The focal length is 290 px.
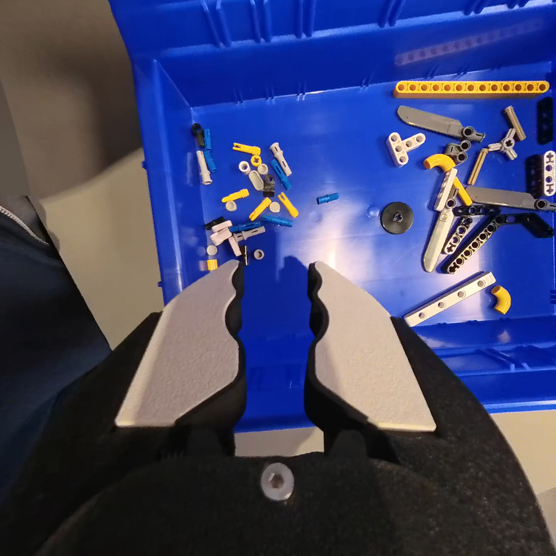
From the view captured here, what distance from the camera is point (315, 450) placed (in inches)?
9.31

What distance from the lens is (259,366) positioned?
0.19 m

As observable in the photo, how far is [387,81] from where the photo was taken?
21.0 cm

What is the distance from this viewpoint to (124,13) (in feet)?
0.47

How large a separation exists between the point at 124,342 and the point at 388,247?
195mm

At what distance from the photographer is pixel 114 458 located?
55mm

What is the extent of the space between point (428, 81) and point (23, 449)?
14.28 inches

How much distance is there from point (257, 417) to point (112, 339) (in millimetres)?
160

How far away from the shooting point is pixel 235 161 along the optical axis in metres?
0.22

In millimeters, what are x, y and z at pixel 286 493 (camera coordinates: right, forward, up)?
(2, 49, -38)

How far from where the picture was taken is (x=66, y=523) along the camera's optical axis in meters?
0.04

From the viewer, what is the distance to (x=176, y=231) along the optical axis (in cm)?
17.5

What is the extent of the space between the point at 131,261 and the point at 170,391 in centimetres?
19.1

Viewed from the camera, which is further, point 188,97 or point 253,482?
point 188,97

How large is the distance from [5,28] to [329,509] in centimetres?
36.1

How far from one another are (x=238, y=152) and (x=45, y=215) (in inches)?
6.48

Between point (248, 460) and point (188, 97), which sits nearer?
point (248, 460)

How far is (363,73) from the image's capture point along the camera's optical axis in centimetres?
19.9

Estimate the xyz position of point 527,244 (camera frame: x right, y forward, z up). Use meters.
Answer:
(0.188, 0.216, 0.025)

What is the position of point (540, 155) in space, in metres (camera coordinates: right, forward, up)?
(0.189, 0.208, 0.088)
